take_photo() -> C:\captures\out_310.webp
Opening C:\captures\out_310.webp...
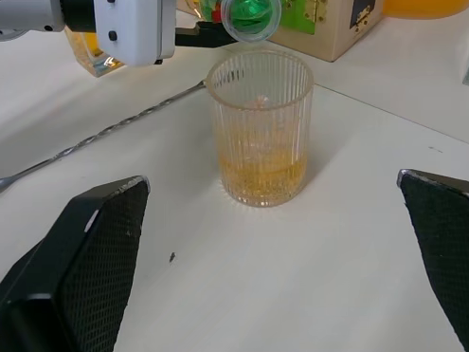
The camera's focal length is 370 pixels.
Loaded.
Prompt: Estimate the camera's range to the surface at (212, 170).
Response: 315 millimetres

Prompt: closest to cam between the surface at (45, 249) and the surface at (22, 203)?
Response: the surface at (45, 249)

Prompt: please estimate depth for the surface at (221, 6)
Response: 255 millimetres

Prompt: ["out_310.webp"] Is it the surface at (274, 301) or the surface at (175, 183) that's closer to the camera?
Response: the surface at (274, 301)

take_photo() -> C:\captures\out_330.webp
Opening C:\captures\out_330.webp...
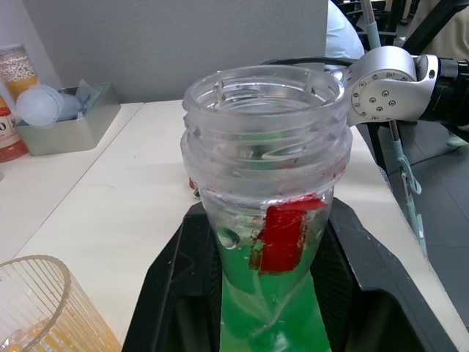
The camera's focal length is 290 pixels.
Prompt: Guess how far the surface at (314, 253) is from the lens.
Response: 71 millimetres

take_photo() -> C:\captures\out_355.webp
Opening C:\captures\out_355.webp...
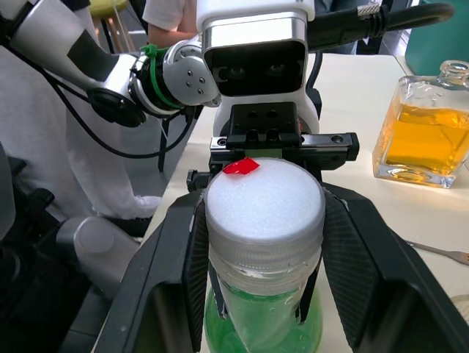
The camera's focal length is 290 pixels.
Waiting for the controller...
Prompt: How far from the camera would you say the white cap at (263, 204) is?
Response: 84 millimetres

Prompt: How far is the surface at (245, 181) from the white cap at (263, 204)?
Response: 11 millimetres

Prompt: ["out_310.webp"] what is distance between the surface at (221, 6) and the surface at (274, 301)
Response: 200 millimetres

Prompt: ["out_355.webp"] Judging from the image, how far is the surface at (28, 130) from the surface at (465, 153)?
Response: 892 millimetres

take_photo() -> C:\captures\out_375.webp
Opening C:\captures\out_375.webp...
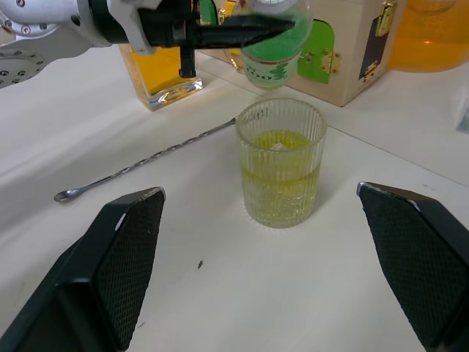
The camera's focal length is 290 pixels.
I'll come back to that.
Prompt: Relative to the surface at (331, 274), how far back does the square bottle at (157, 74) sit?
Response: 161 millimetres

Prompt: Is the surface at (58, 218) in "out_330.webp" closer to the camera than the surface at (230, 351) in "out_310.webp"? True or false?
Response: false

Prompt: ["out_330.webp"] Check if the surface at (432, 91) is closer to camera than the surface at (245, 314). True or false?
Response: false

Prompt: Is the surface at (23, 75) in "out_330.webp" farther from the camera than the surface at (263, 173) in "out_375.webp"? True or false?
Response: true

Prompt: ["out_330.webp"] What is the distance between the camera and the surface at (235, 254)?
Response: 68 millimetres

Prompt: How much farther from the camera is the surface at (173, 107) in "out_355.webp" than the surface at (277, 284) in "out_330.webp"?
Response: 228 millimetres

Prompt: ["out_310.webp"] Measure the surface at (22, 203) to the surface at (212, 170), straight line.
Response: 156 millimetres

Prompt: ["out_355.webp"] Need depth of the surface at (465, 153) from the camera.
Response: 328 millimetres

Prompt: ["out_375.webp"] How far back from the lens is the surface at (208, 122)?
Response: 388 millimetres

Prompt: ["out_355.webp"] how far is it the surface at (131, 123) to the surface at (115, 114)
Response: 20 millimetres

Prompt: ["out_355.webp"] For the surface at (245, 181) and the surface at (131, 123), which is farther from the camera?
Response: the surface at (131, 123)

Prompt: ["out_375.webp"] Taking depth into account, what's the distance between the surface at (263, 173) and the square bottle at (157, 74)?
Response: 255 millimetres

